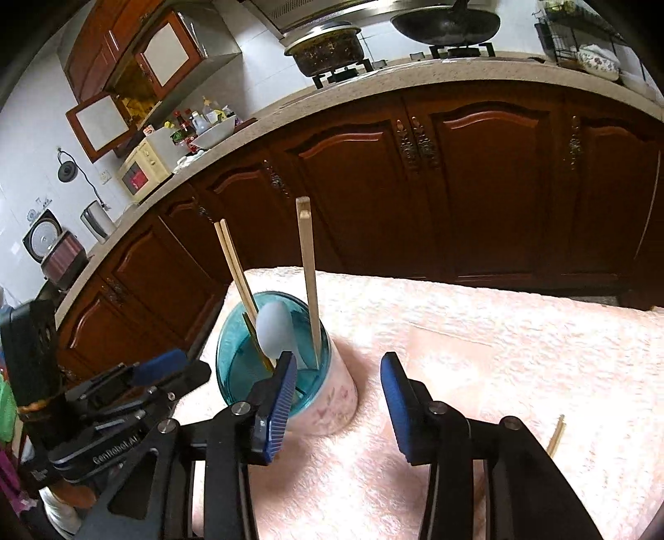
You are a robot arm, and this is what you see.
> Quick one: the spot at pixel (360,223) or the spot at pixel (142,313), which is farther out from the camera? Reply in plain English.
Probably the spot at pixel (142,313).
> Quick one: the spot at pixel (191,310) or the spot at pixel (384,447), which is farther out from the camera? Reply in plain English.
Probably the spot at pixel (191,310).
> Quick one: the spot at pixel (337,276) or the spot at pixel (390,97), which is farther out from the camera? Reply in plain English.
Probably the spot at pixel (390,97).
